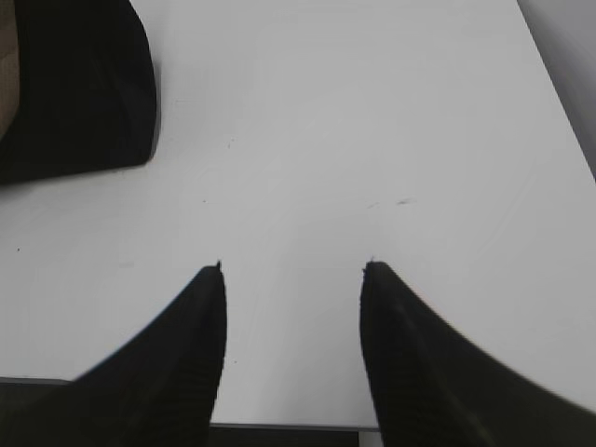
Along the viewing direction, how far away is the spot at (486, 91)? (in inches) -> 18.3 inches
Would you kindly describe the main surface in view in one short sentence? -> It is a flat, plain white surface, like a tabletop, with a darker area beyond its edges.
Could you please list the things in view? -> Two dark gripper fingers, a white surface, and a black and brown object partly in view
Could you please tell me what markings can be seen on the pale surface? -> Small dark specks and smudges
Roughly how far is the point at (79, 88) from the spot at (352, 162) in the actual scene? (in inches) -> 9.1 inches
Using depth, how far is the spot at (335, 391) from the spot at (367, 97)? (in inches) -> 11.2 inches
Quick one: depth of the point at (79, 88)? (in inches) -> 13.9 inches
